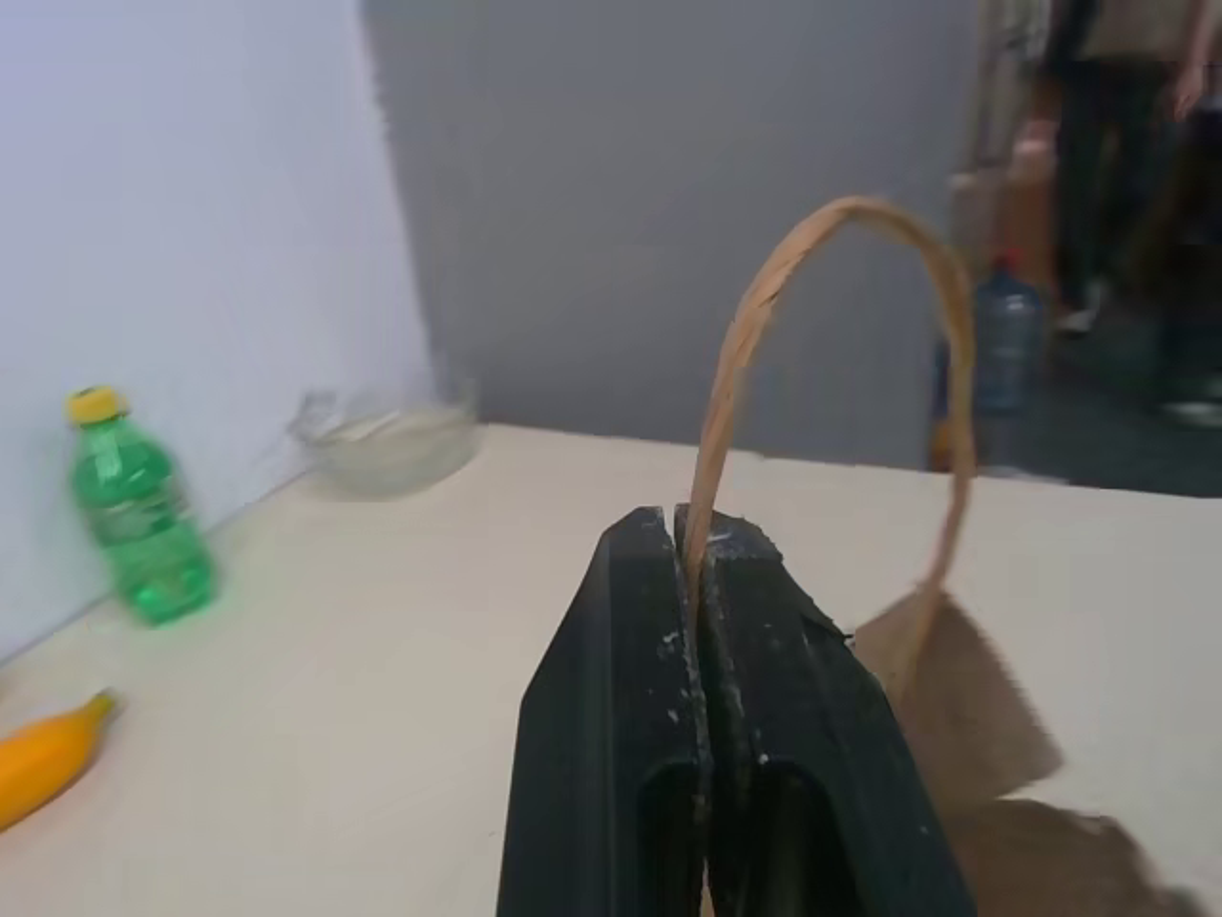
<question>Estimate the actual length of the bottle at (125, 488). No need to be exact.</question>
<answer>16 cm</answer>
